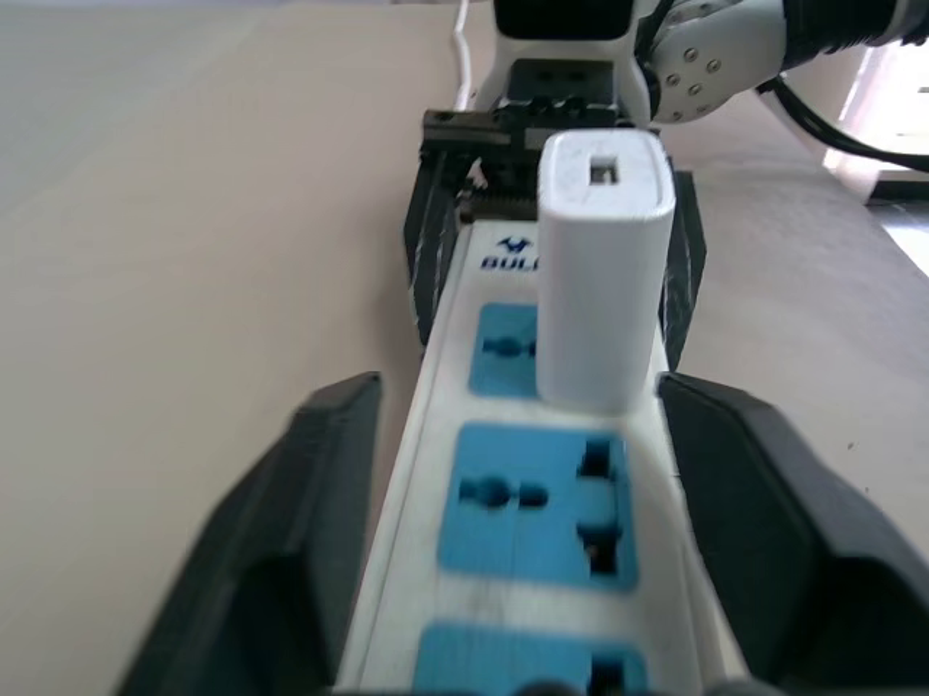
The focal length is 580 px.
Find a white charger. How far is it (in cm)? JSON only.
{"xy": [607, 202], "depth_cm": 9.5}
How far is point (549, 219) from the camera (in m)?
0.096
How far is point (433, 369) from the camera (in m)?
0.134
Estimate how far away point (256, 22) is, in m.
0.509
